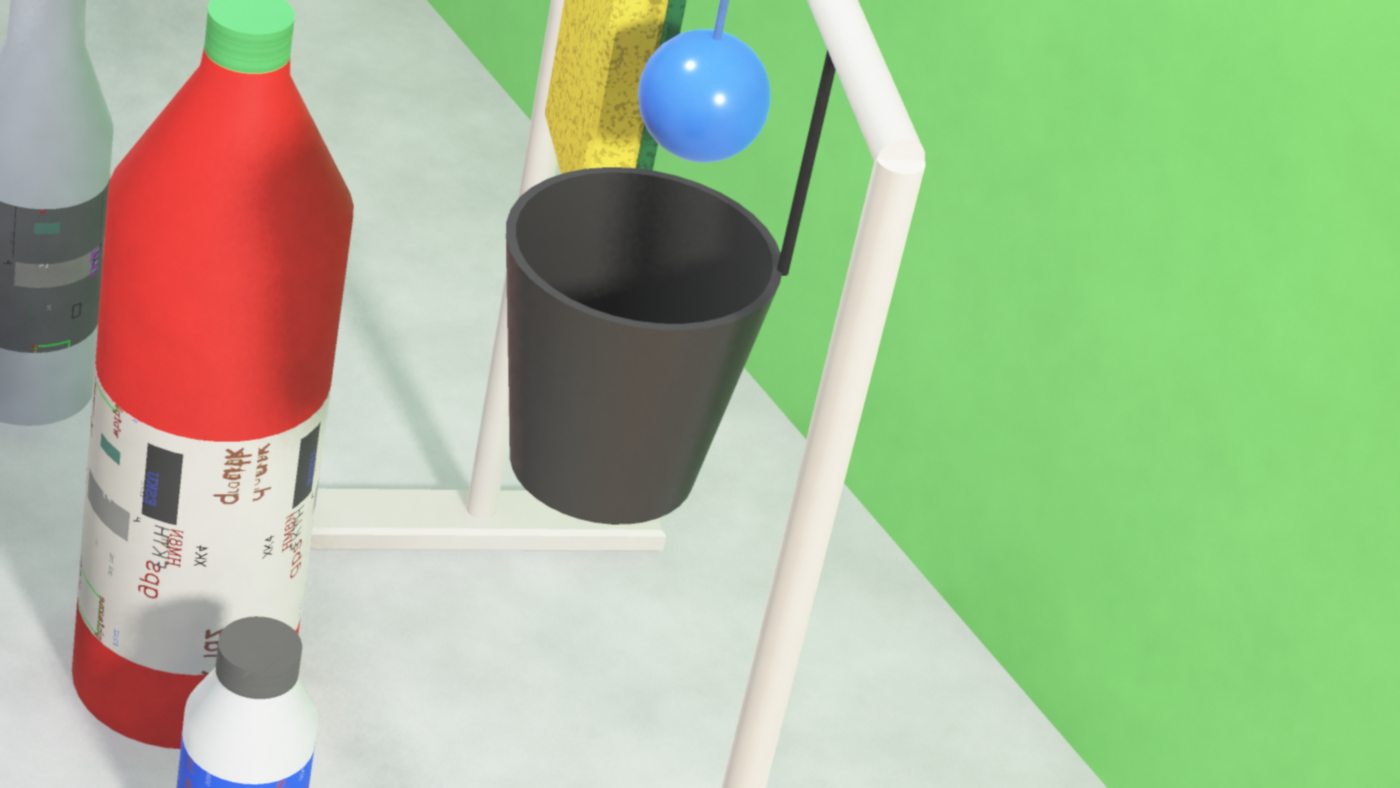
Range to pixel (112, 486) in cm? 120.2 cm
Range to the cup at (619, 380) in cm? 93.4 cm
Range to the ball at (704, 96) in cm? 102.1 cm
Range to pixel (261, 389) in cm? 116.5 cm
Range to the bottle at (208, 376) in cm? 115.6 cm
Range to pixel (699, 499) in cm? 144.7 cm
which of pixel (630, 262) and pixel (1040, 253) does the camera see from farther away pixel (1040, 253)
